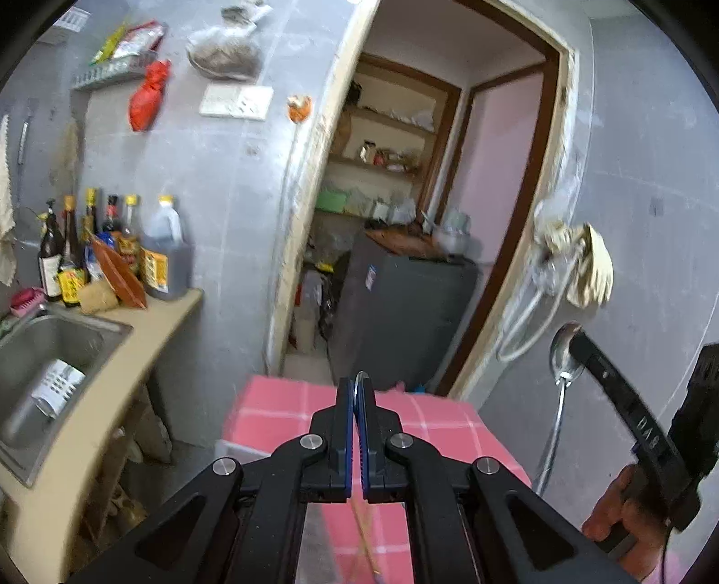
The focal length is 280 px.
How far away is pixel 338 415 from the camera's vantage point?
86mm

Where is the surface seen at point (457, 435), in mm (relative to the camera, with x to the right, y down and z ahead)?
(176, 250, 426)

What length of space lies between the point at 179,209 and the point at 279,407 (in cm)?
54.7

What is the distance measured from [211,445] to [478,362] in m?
1.120

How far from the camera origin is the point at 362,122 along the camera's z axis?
1.765m

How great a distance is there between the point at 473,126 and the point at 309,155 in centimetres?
143.5

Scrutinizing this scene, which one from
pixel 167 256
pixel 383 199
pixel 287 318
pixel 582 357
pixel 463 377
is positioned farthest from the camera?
pixel 383 199

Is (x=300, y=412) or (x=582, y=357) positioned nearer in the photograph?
(x=582, y=357)

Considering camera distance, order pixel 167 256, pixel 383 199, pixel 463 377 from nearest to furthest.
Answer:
pixel 167 256
pixel 463 377
pixel 383 199

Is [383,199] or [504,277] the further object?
[383,199]

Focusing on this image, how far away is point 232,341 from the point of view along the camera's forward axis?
753 mm

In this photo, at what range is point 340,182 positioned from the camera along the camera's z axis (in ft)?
6.261

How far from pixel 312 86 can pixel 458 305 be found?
110.2cm

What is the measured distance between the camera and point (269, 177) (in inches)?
23.65

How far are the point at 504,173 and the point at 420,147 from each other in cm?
91.7

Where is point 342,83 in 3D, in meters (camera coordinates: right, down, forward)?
(-0.037, -0.510, 0.543)

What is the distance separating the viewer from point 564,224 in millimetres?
681

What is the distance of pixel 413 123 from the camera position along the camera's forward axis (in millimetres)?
1692

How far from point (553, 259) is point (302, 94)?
0.815m

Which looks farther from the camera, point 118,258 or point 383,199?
point 383,199

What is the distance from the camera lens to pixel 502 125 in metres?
1.184

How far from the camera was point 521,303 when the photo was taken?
2.753 feet

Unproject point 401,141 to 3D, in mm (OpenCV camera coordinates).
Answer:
(314, -1126, 1859)
